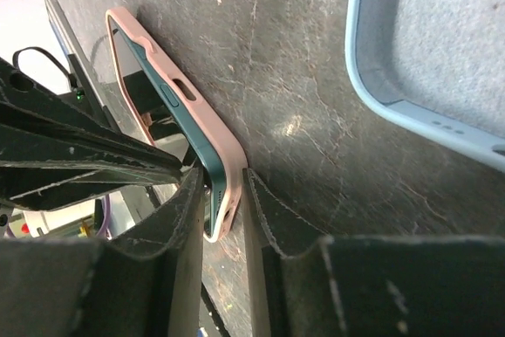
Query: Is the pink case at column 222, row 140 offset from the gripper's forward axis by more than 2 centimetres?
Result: No
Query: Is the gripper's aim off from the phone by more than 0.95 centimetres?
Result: Yes
